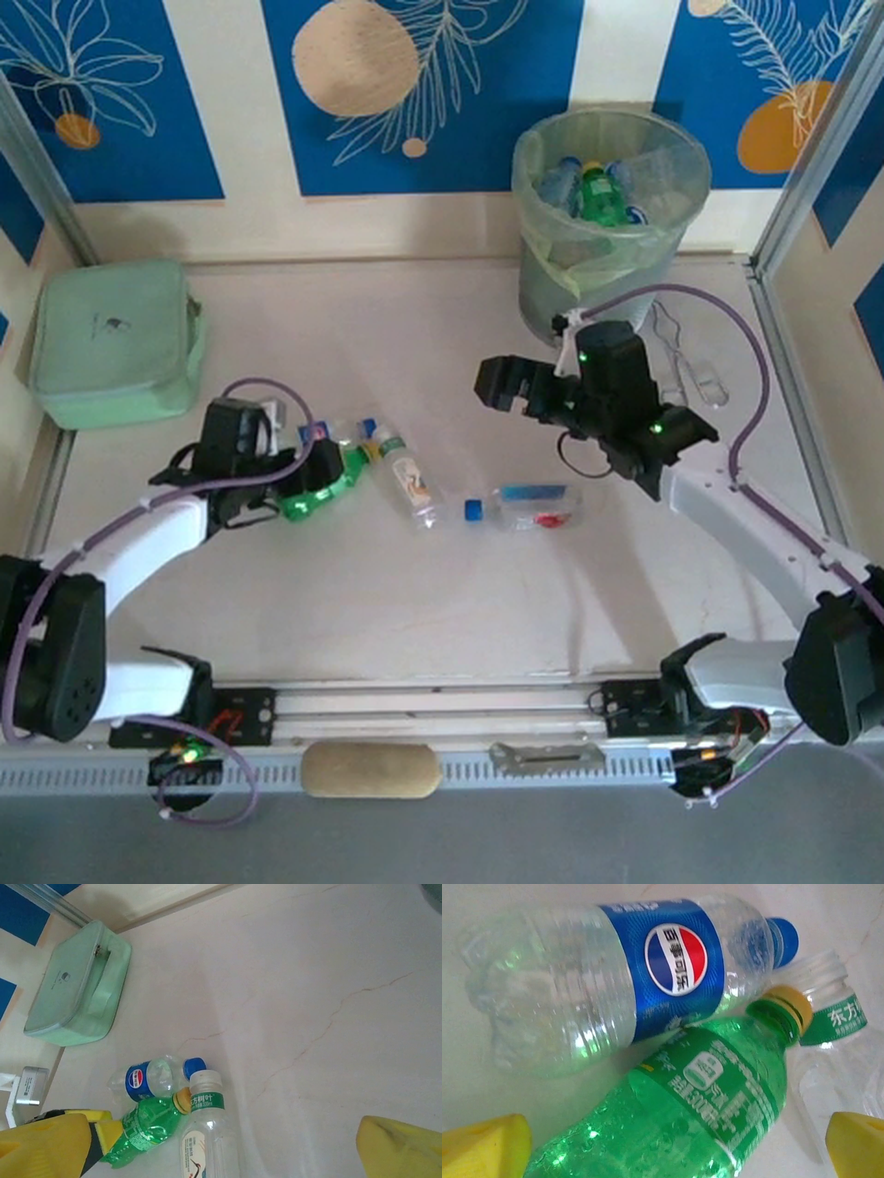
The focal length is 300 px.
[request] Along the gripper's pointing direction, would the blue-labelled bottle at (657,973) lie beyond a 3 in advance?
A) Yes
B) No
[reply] B
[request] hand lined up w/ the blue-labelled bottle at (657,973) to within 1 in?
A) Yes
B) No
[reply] B
